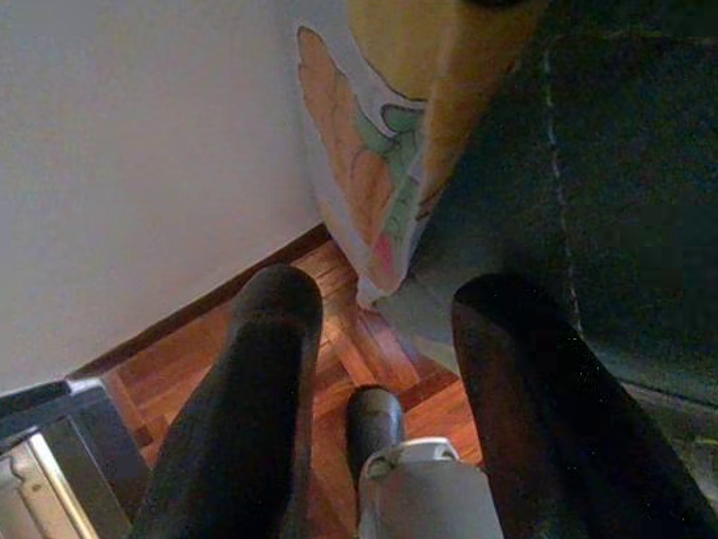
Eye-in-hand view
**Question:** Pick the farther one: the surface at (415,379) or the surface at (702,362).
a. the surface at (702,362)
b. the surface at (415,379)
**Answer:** b

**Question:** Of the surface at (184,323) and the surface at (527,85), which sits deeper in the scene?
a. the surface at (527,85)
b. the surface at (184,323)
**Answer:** b

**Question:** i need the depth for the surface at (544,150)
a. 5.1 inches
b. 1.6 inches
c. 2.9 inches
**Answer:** c

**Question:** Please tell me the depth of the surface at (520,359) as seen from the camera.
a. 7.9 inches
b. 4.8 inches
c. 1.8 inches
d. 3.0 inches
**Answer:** d

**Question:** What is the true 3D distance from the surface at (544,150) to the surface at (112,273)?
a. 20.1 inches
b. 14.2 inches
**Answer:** b

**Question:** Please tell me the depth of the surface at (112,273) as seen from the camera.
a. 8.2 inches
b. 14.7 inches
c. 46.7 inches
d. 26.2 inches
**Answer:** b

